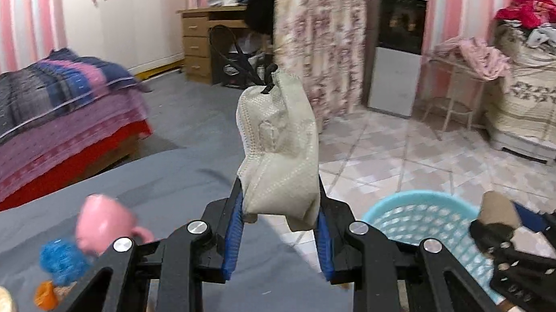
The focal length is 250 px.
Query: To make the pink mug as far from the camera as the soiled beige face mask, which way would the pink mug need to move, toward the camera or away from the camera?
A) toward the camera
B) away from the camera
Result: A)
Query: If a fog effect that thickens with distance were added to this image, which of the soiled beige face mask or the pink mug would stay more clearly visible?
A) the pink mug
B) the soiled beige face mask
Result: B)
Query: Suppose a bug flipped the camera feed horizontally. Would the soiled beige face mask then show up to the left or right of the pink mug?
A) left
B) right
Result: A)
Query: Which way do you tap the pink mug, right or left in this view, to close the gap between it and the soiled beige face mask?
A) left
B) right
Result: B)
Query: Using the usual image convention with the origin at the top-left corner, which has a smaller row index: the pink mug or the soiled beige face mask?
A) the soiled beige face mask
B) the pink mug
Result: A)
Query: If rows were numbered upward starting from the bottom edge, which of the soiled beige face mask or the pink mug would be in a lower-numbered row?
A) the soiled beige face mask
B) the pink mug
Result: B)
